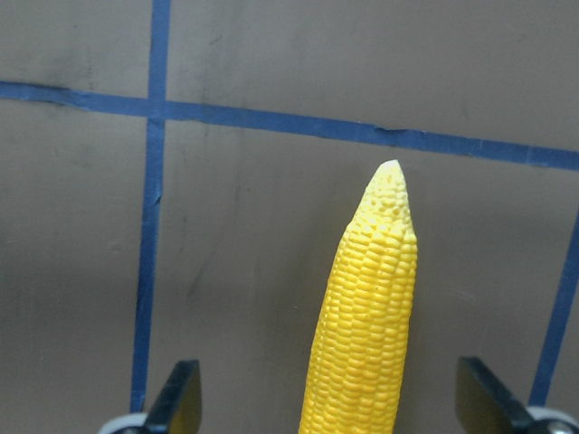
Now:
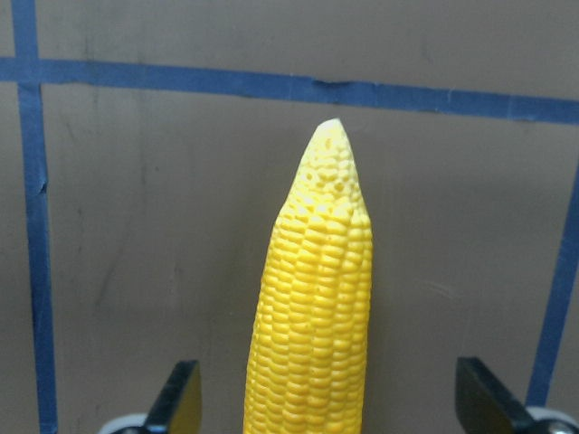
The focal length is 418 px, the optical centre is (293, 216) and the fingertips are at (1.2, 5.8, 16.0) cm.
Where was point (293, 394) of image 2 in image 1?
[353, 368]
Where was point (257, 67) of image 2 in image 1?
[333, 115]
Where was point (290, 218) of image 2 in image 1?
[357, 233]
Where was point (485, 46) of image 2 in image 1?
[511, 108]
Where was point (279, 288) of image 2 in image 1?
[345, 286]
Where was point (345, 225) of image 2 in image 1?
[399, 241]
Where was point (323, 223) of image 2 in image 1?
[383, 239]
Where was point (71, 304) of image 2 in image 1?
[169, 293]
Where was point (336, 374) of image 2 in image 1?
[386, 355]
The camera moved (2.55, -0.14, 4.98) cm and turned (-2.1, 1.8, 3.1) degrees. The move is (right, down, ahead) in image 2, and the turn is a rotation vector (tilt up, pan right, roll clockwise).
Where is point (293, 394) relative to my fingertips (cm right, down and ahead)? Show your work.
Match in image 1: (353, 368)
Lens distortion: small
Without the rotation = (353, 368) rotated by (2.1, -1.8, -3.1) degrees = (347, 347)
Parallax in x = 347 - 293 = 54 px
Pixels from centre = 347 - 293 = 54 px
Depth = (focal length * move right - pixels from centre * move ahead) / parallax = (418 * 2.55 - 54 * 4.98) / 54 = (1065.9 - 268.92) / 54 = 796.98 / 54 = 14.8 cm
Right of the camera = (x - centre x) * depth / focal length = (293 - 293) * 14.8 / 418 = 0.0 cm
Down from the camera = (y - centre y) * depth / focal length = (394 - 216) * 14.8 / 418 = 6.3 cm
From the fingertips = (right, down, depth) - fingertips = (0.0, 6.3, 14.8) - (1.2, 5.8, 16.0) = (-1.2, 0.5, -1.2) cm
Between the fingers? yes
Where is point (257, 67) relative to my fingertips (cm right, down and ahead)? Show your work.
Match in image 1: (333, 115)
Lens distortion: small
Without the rotation = (333, 115) rotated by (2.1, -1.8, -3.1) degrees = (314, 97)
Parallax in x = 314 - 257 = 57 px
Pixels from centre = 314 - 293 = 21 px
Depth = (focal length * move right - pixels from centre * move ahead) / parallax = (418 * 2.55 - 21 * 4.98) / 57 = (1065.9 - 104.58) / 57 = 961.32 / 57 = 16.9 cm
Right of the camera = (x - centre x) * depth / focal length = (257 - 293) * 16.9 / 418 = -1.5 cm
Down from the camera = (y - centre y) * depth / focal length = (67 - 216) * 16.9 / 418 = -6.0 cm
From the fingertips = (right, down, depth) - fingertips = (-1.5, -6.0, 16.9) - (1.2, 5.8, 16.0) = (-2.7, -11.8, 0.9) cm
Between the fingers? no
